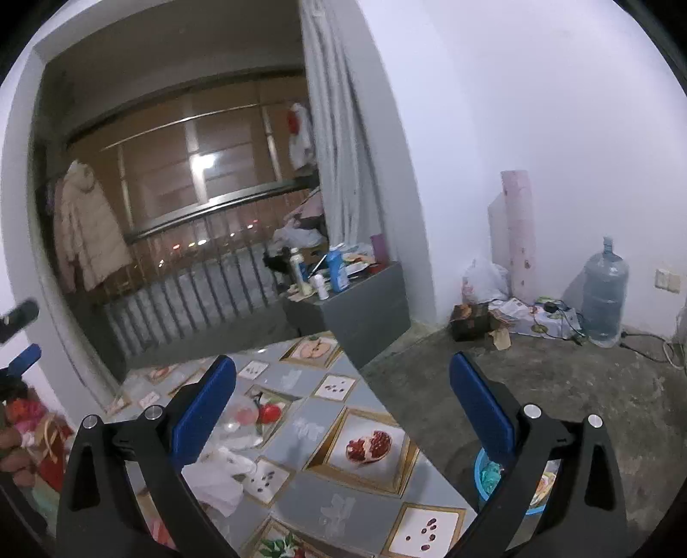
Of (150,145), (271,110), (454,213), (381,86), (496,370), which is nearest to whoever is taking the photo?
(496,370)

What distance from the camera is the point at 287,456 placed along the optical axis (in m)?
0.306

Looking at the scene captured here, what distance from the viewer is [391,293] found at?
1.358m

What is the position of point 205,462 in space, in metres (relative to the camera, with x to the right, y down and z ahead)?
(-0.207, 0.275, 0.298)

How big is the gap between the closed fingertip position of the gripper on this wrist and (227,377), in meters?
0.057

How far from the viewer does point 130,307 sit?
193.1 centimetres

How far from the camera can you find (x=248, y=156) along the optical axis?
231.1cm

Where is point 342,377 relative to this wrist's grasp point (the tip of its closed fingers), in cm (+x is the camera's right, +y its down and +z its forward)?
(0.3, 13.5, 33.3)

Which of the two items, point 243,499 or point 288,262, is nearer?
point 243,499

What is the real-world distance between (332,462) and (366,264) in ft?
3.647

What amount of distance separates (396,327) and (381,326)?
5.35 inches

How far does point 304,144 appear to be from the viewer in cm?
183.7

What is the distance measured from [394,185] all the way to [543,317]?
1.052 meters

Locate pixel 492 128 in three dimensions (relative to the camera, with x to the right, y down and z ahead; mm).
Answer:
(902, -922, 1178)

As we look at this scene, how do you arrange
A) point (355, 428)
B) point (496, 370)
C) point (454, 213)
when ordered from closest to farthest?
point (355, 428), point (496, 370), point (454, 213)

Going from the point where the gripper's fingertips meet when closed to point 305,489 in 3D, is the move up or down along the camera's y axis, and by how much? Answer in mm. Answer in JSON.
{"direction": "down", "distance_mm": 215}

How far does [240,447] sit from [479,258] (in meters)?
1.588

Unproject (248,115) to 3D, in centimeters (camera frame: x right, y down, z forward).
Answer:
(-95.4, -174.5, 221.1)

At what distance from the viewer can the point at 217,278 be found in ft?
7.508

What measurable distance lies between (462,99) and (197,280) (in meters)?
2.580

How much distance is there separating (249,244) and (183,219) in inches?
27.08

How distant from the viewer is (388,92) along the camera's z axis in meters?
1.081

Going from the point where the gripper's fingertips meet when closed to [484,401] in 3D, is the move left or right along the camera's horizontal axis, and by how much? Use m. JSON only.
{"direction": "right", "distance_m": 0.050}

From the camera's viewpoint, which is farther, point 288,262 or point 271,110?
point 271,110

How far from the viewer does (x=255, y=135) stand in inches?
90.32

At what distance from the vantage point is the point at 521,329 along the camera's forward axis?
3.592 feet

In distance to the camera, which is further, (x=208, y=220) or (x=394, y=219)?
(x=208, y=220)
